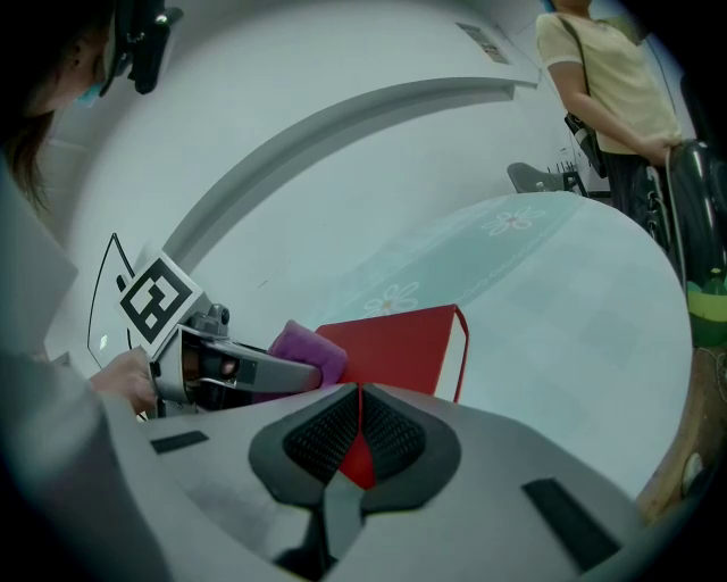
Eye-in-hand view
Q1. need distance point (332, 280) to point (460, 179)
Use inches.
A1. 39.5

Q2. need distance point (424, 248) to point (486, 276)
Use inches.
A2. 11.7

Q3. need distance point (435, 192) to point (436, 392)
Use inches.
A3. 41.8

